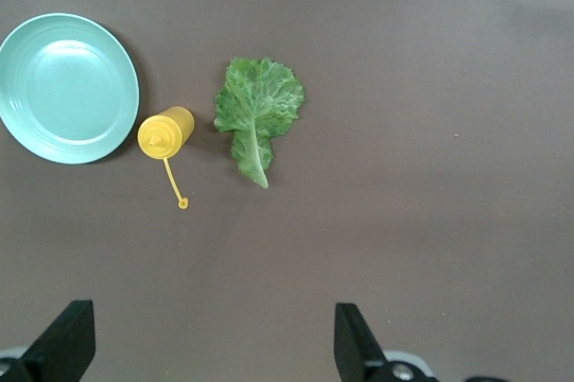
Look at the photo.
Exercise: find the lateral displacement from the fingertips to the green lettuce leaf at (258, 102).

Approximately 3.1cm to the right.

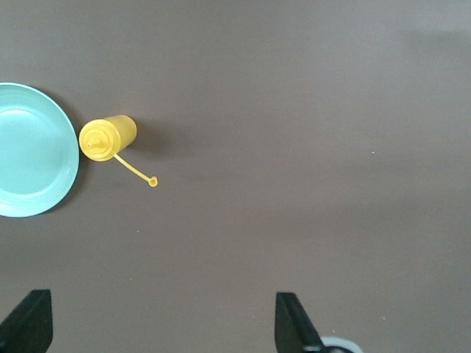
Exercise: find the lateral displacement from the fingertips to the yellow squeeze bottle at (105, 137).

Approximately 8.3cm to the left.

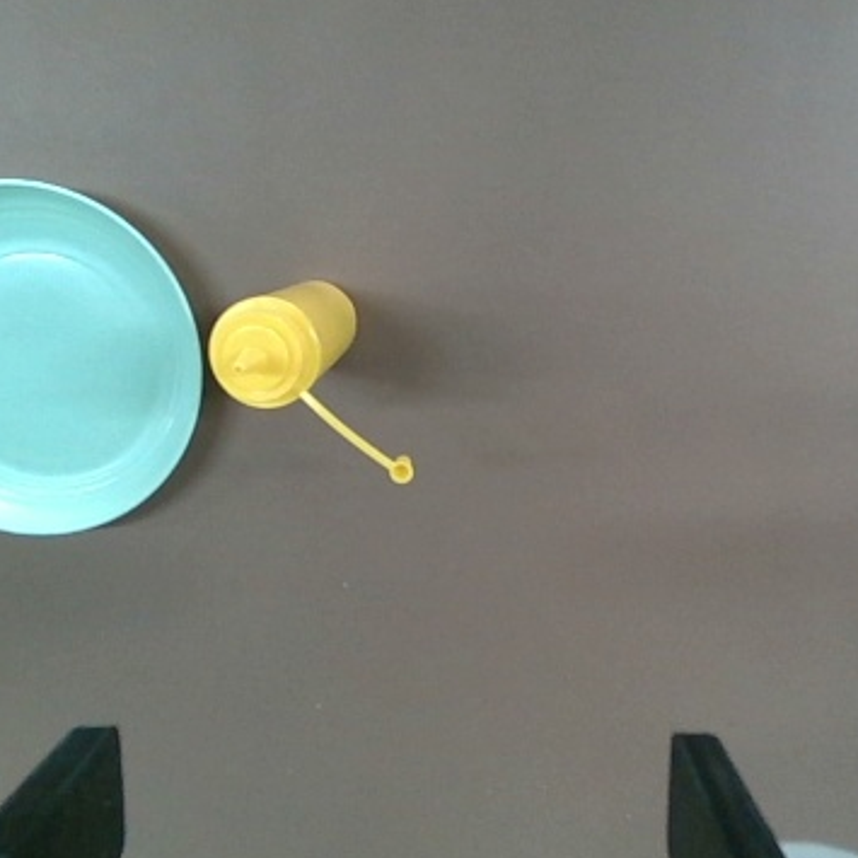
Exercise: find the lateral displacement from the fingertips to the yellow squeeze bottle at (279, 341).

Approximately 6.4cm to the left.

